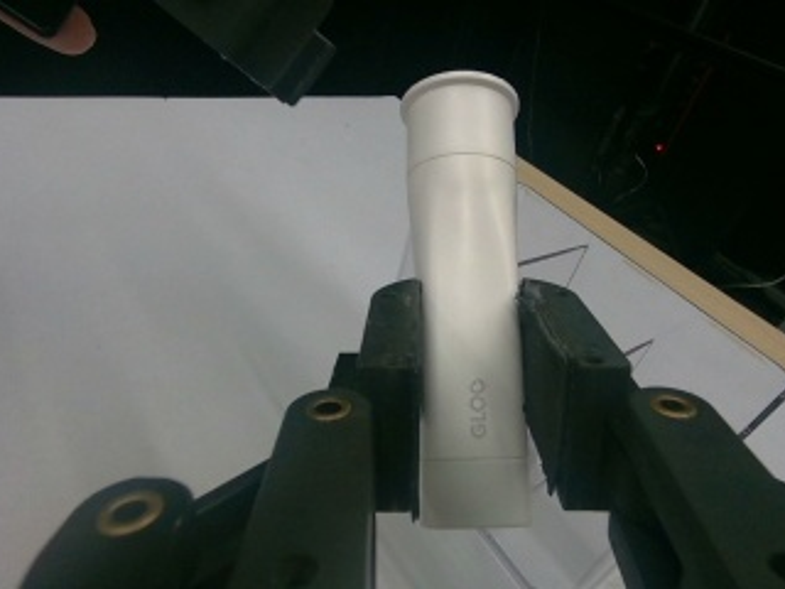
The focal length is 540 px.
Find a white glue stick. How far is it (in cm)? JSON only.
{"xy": [462, 104], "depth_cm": 11.2}
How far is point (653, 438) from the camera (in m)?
0.062
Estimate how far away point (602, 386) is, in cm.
7.4
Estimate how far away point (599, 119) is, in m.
1.393
